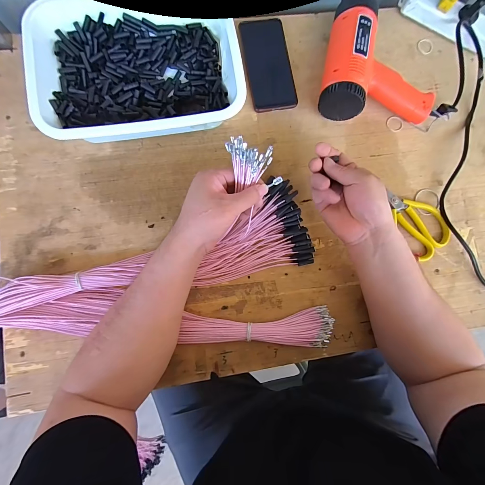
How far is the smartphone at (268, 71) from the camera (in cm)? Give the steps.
Edge pixels: (258, 20), (276, 110)
Physical size across the line of sight ≈ 15.9 cm
Apparent size = √((276 - 258)² + (110 - 20)²) = 92 px
Focal length ≈ 250 px
Depth = focal length · physical size / apparent size = 250 · 15.9 / 92 = 43.2 cm
